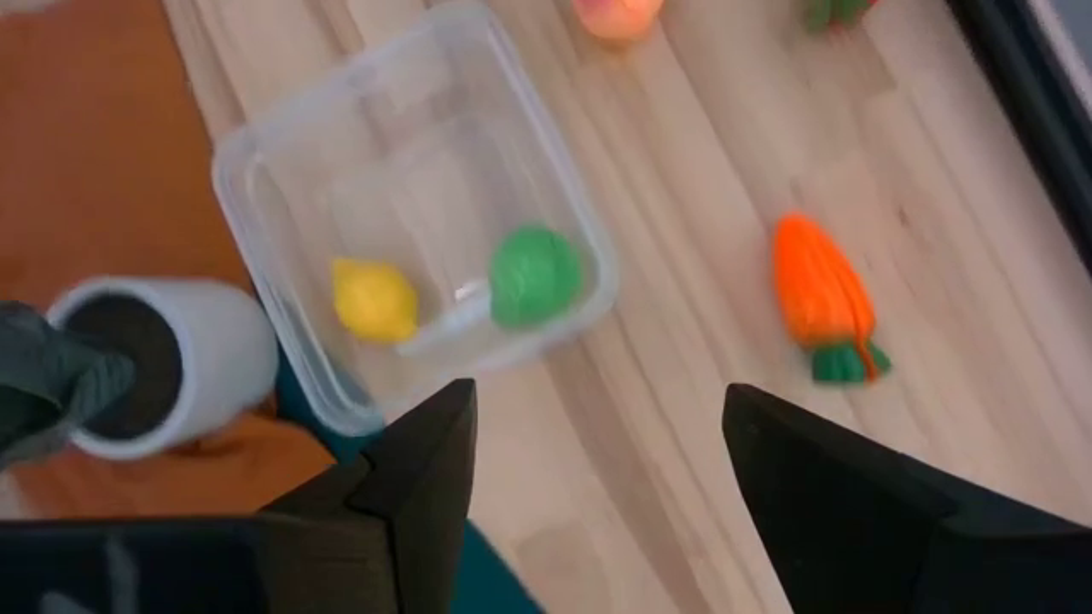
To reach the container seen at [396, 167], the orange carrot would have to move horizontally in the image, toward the left.
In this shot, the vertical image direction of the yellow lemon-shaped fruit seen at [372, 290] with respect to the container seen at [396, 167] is down.
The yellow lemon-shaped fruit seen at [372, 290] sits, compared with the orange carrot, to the left in the photo.
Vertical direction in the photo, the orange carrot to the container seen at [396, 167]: up.
